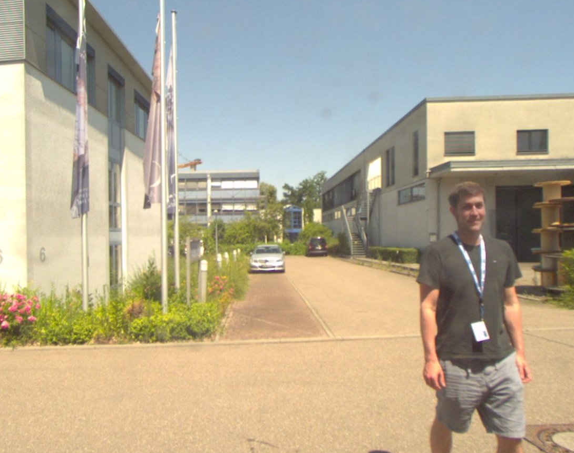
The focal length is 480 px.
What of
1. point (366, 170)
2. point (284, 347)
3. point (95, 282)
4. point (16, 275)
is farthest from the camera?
point (366, 170)

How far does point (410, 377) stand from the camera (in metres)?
2.58

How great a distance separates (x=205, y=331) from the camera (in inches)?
316

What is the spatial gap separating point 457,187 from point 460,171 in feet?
10.4

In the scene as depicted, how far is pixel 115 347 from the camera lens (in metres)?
7.72

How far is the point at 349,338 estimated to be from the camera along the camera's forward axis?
8.38m

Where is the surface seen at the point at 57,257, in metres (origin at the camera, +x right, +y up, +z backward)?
(-6.55, -0.88, -12.69)

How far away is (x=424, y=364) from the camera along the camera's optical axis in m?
2.66

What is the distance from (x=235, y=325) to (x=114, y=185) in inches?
411

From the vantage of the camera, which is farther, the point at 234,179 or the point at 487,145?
the point at 234,179

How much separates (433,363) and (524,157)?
28.5 metres

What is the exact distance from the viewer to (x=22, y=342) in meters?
7.77

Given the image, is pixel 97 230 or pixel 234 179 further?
pixel 234 179

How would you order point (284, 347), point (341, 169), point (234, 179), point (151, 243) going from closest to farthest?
point (284, 347)
point (151, 243)
point (341, 169)
point (234, 179)

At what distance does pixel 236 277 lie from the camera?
564 inches

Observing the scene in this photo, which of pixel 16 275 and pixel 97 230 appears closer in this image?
pixel 16 275

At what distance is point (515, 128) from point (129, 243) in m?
21.6

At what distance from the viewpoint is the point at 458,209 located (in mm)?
28055

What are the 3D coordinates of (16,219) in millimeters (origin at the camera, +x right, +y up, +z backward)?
(-6770, 174, -11038)

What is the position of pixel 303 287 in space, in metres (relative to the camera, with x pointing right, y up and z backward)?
(0.39, -2.20, -17.21)

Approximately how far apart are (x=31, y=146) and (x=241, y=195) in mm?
48533

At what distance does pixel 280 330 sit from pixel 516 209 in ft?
75.9

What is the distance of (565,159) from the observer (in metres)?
25.3
